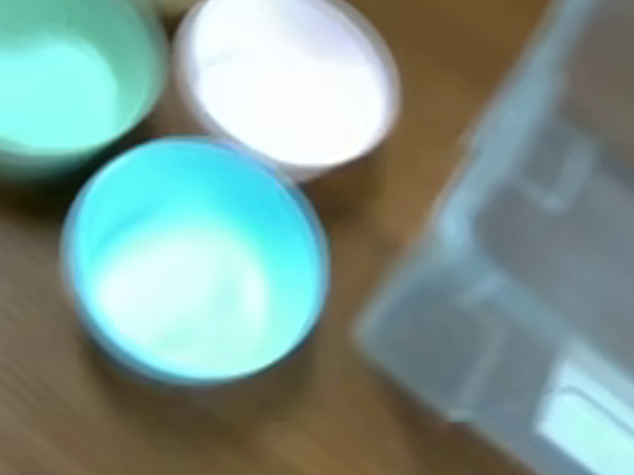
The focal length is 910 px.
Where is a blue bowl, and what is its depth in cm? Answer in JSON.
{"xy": [196, 254], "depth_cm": 45.9}
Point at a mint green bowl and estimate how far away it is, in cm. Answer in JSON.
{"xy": [37, 31], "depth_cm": 48.2}
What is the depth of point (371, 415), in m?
0.47
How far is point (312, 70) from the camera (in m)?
0.54
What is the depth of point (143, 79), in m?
0.46
